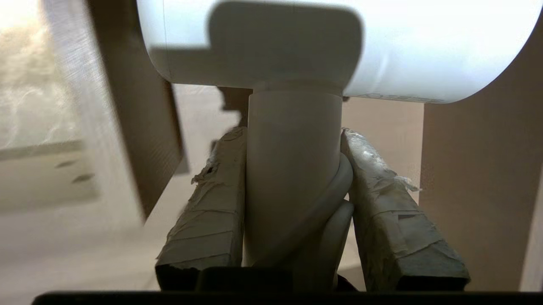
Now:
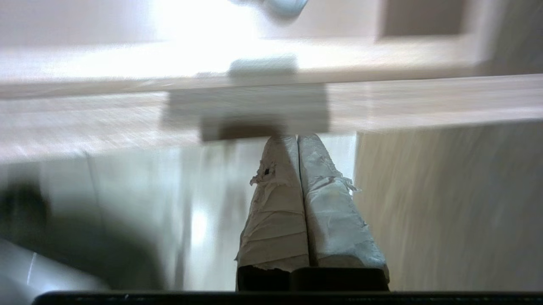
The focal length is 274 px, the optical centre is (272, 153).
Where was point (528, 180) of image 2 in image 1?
out of view
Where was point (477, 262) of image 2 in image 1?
out of view
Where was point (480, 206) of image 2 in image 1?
out of view
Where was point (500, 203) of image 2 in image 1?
out of view
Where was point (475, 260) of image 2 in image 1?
out of view
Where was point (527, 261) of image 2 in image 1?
out of view
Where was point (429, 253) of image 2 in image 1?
out of view
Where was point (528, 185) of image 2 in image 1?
out of view
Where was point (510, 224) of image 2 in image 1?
out of view
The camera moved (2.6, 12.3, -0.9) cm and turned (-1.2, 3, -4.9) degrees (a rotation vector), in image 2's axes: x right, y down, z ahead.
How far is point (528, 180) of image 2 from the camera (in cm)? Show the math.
Match in image 1: out of view, so can't triangulate
Depth by eye ≈ 26.3 cm
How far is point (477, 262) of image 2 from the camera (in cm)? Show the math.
Match in image 1: out of view, so can't triangulate
Depth by eye ≈ 33.0 cm
